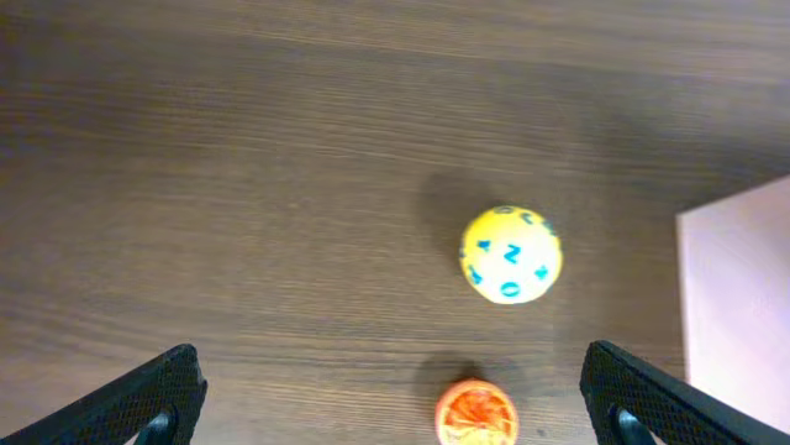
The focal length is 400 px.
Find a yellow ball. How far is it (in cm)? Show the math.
Position in the image: (511, 254)
Endpoints: (460, 261), (559, 247)
Size in pixels = sqrt((559 - 460)**2 + (261 - 247)**2) = 100 px
Actual size ~ 6.4 cm
Distance = focal length * actual size / size in pixels = 400 * 6.4 / 100 = 25.6 cm
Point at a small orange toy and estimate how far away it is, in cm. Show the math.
Position in the image: (475, 409)
Endpoints: (436, 412), (515, 412)
Size in pixels = 515 - 436 = 79 px
Actual size ~ 5.2 cm
Distance = focal length * actual size / size in pixels = 400 * 5.2 / 79 = 26.3 cm
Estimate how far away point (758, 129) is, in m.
0.34
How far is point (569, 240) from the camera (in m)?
0.32
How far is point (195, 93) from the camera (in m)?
0.34
